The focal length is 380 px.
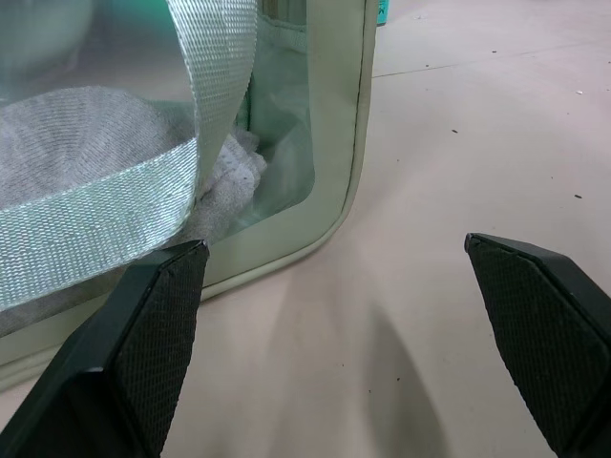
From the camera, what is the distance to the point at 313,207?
151 mm

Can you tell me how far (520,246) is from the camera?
0.085m

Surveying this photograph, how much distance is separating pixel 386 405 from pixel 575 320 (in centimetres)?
6.3

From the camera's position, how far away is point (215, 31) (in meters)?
0.083

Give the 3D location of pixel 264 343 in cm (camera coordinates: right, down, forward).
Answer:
(-1.3, 3.7, 12.3)

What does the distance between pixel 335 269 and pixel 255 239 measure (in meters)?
0.033

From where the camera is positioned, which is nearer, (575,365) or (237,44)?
(575,365)

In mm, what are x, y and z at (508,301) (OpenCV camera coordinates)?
(45, 16, 83)

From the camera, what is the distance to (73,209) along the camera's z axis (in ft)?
0.329

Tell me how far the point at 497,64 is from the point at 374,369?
1.023 ft

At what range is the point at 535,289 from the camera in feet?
0.238

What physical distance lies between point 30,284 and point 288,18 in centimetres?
11.0

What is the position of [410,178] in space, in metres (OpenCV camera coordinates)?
(0.053, -0.026, 0.191)

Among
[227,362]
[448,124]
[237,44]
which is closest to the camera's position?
[237,44]

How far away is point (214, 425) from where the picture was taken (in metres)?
0.103

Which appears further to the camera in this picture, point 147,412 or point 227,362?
point 227,362

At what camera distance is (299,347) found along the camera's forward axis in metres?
0.122

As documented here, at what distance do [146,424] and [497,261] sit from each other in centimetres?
8.1

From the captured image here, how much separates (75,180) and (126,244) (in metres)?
0.039

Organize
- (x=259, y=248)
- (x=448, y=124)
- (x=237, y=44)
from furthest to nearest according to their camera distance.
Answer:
(x=448, y=124)
(x=259, y=248)
(x=237, y=44)

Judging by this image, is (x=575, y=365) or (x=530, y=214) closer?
(x=575, y=365)

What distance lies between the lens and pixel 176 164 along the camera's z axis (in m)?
0.109

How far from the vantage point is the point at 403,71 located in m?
0.306
